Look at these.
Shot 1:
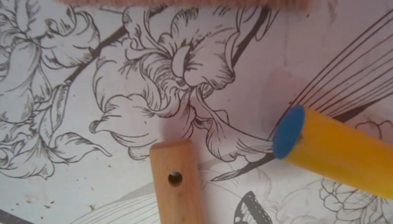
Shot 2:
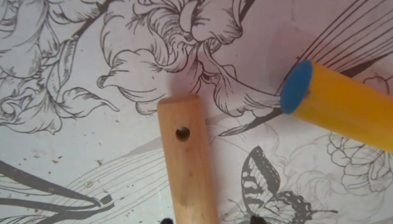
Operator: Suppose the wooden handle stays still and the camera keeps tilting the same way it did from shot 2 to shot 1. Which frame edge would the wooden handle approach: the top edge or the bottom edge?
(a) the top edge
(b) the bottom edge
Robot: b
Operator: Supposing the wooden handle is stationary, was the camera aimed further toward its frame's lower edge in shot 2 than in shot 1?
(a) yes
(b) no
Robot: a
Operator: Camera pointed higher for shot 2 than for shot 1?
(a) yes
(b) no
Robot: b
